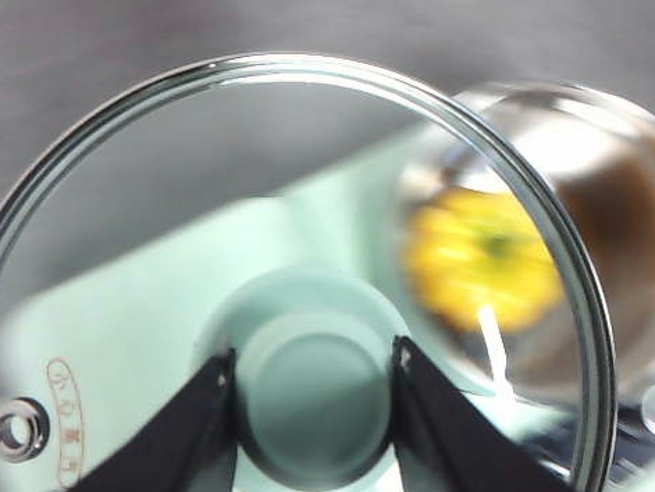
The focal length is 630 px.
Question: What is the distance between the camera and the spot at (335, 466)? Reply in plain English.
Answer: The z-distance from the camera to the spot at (335, 466) is 10.7 cm.

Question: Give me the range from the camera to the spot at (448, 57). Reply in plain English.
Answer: The spot at (448, 57) lies at roughly 46.4 cm from the camera.

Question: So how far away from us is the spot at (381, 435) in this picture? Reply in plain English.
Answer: From the viewpoint of this photo, the spot at (381, 435) is 10.9 cm away.

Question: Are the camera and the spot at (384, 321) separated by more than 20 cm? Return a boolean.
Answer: false

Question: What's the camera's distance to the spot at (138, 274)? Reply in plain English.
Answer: The distance between the lens and the spot at (138, 274) is 32.5 cm.

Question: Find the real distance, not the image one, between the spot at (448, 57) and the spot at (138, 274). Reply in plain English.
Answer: A straight line from the spot at (448, 57) to the spot at (138, 274) would be 28.0 cm long.

